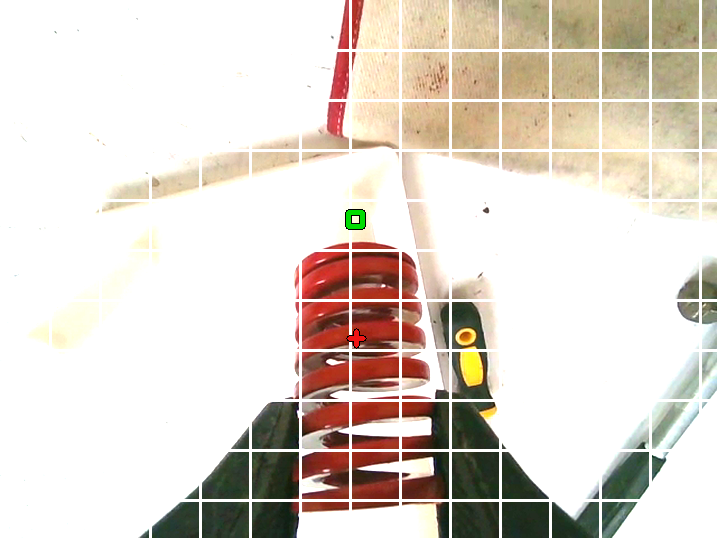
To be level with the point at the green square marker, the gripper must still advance 6 centimeters.
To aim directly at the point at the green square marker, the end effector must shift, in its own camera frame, up.
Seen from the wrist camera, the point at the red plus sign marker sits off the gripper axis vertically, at 2 centimeters up.
